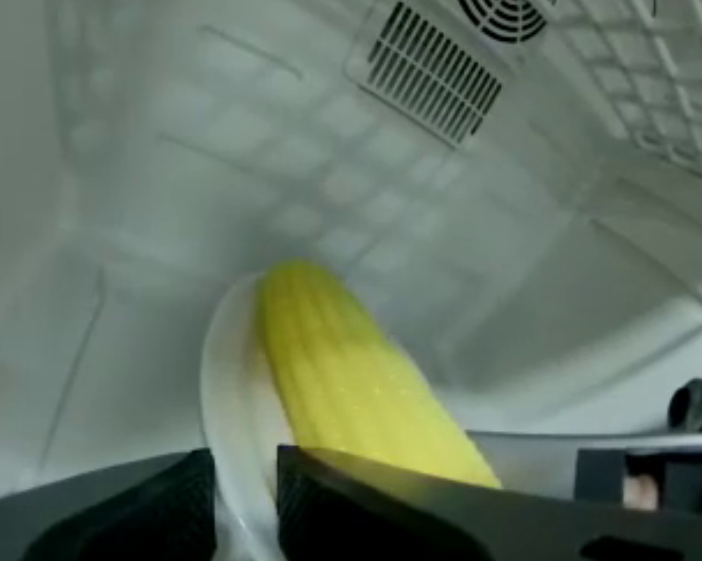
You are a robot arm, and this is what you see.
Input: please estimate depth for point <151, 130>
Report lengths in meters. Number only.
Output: 0.151
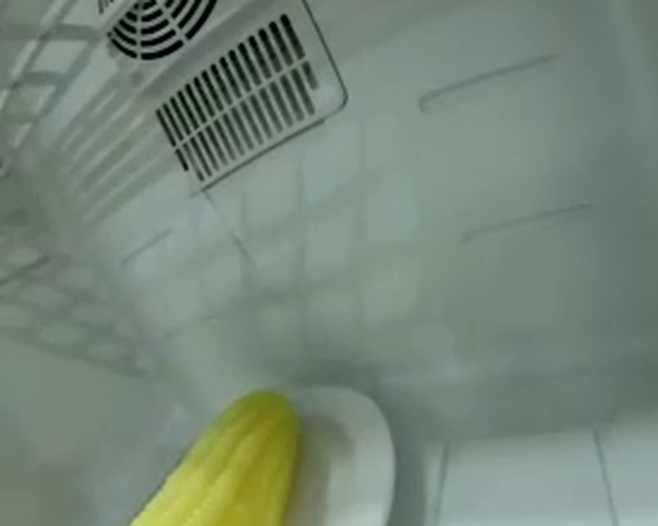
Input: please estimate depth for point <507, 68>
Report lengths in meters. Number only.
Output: 0.133
